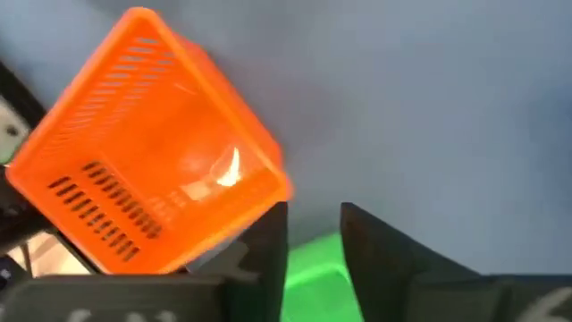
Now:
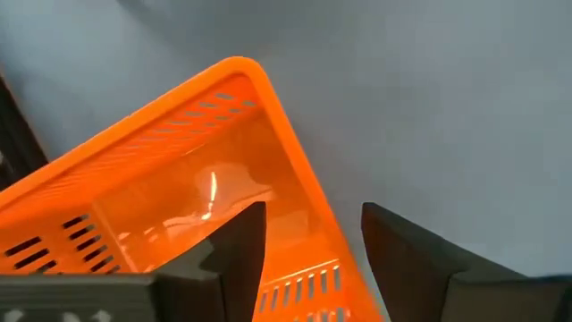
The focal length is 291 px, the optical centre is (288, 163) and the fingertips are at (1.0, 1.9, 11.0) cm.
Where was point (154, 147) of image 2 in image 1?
[112, 101]
